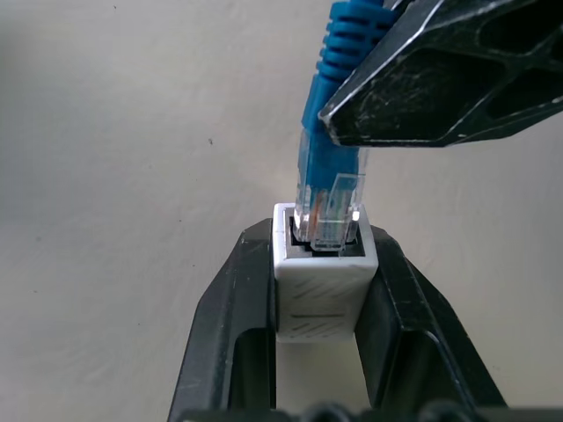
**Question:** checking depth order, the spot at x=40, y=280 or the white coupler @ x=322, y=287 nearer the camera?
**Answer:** The white coupler @ x=322, y=287.

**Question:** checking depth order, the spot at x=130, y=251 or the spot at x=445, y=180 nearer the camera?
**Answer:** The spot at x=130, y=251.

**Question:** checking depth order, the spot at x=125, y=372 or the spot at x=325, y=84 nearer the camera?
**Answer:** The spot at x=325, y=84.

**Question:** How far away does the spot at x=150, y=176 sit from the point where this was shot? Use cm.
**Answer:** 11.1 cm.

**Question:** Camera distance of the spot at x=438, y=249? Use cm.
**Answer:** 12.0 cm.

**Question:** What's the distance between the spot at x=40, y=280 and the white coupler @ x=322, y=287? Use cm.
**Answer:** 8.0 cm.

